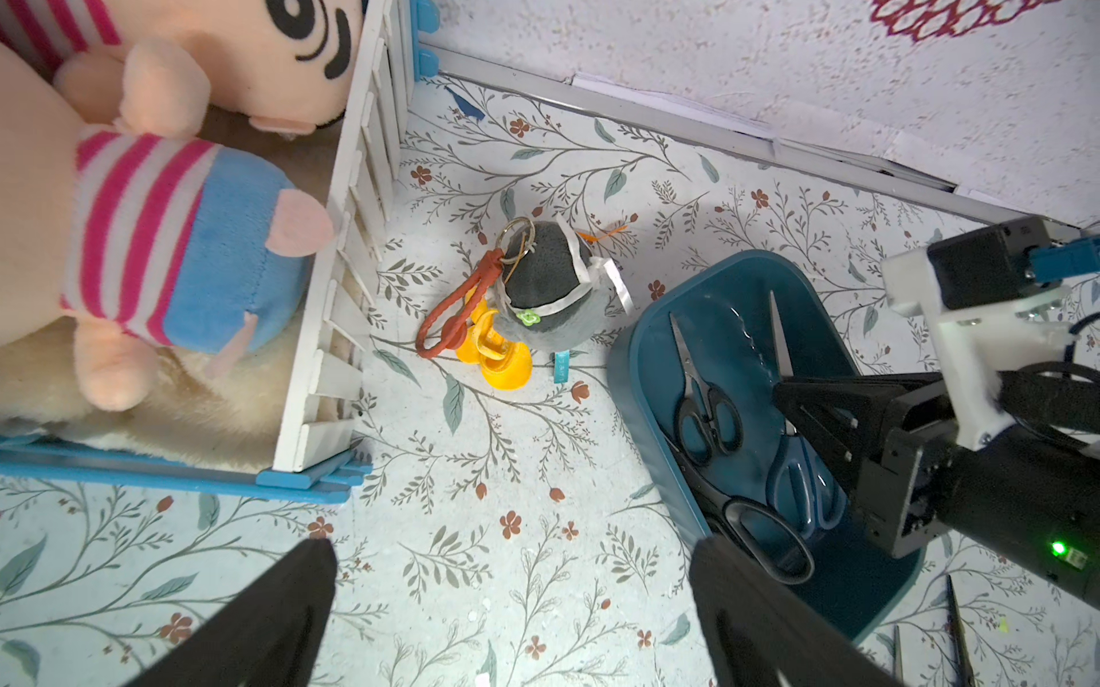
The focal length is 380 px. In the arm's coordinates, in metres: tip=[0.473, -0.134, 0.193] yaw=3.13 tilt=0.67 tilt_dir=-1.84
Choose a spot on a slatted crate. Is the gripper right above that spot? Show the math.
Slatted crate: at (334, 332)
Going straight down, the gripper lands at: (471, 463)
Offset right in the image ≈ -0.076 m
Offset up in the image ≈ 0.070 m
Image right, in the arm's axes = (cos(yaw), sin(yaw)) = (cos(3.13), sin(3.13)) = (-1.000, 0.012)
Image up, in the arm's axes = (-sin(yaw), cos(yaw)) = (-0.012, -1.000)
Move = offset right × image right + offset up × image up = -0.076 × (-1.000, 0.012) + 0.070 × (-0.012, -1.000) = (0.075, -0.071) m
New position = tip + move = (0.473, -0.134) + (0.075, -0.071) = (0.548, -0.205) m
Distance to move = √(0.075² + (-0.071)²) = 0.103 m
Lined up (within 0.02 m)? 0.103 ≥ 0.02, so no
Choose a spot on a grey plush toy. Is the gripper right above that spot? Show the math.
Grey plush toy: at (548, 286)
Going straight down, the gripper lands at: (471, 463)
Offset right in the image ≈ 0.037 m
Offset up in the image ≈ 0.100 m
Image right, in the arm's axes = (cos(yaw), sin(yaw)) = (cos(3.13), sin(3.13)) = (-1.000, 0.012)
Image up, in the arm's axes = (-sin(yaw), cos(yaw)) = (-0.012, -1.000)
Move = offset right × image right + offset up × image up = 0.037 × (-1.000, 0.012) + 0.100 × (-0.012, -1.000) = (-0.038, -0.100) m
New position = tip + move = (0.473, -0.134) + (-0.038, -0.100) = (0.435, -0.234) m
Distance to move = √((-0.038)² + (-0.100)²) = 0.107 m
Lined up (within 0.02 m)? 0.107 ≥ 0.02, so no
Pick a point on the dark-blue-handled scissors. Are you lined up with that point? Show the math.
Dark-blue-handled scissors: at (802, 483)
Going straight down, the gripper lands at: (471, 463)
Offset right in the image ≈ 0.261 m
Offset up in the image ≈ -0.020 m
Image right, in the arm's axes = (cos(yaw), sin(yaw)) = (cos(3.13), sin(3.13)) = (-1.000, 0.012)
Image up, in the arm's axes = (-sin(yaw), cos(yaw)) = (-0.012, -1.000)
Move = offset right × image right + offset up × image up = 0.261 × (-1.000, 0.012) + (-0.020) × (-0.012, -1.000) = (-0.261, 0.023) m
New position = tip + move = (0.473, -0.134) + (-0.261, 0.023) = (0.212, -0.111) m
Distance to move = √((-0.261)² + 0.023²) = 0.262 m
Lined up (within 0.02 m)? 0.262 ≥ 0.02, so no
